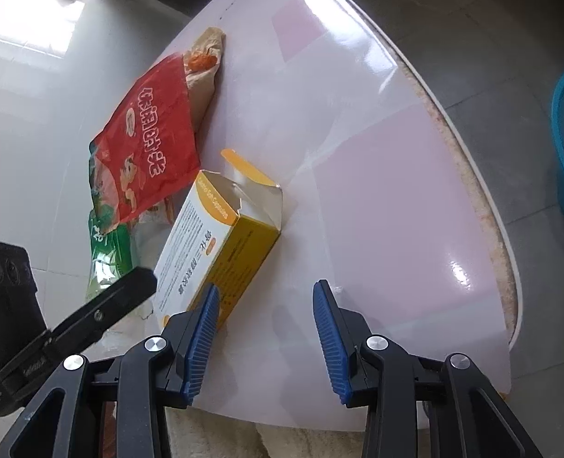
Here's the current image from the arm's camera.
The actual distance between point 305,332 and point 249,447 is close to 19.9 cm.
The real-world distance between point 233,455 and point 421,361 is approximately 26.9 cm.
The distance of point 127,123 from point 484,305 is about 32.2 cm.
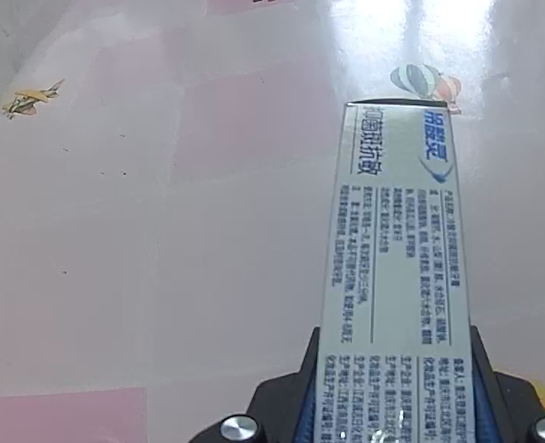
The actual distance between point 370,226 and point 290,122 is close to 13.3 cm.
The real-world distance between point 487,301 and point 362,288 is approximately 7.0 cm.
The distance of point 366,438 from point 202,402 is about 8.3 cm.
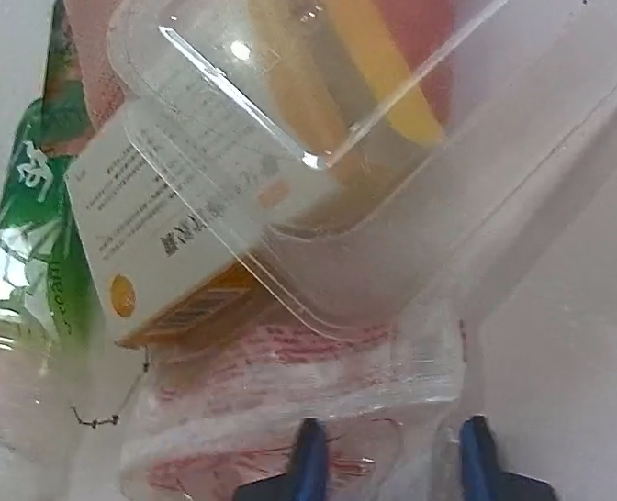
The actual distance between point 13,113 and point 61,97 is close to 25.0 cm.
The real-world distance between point 548,358 and point 30,405 is approximately 16.0 cm.
The distance of point 465,55 from point 530,406 is about 7.0 cm.
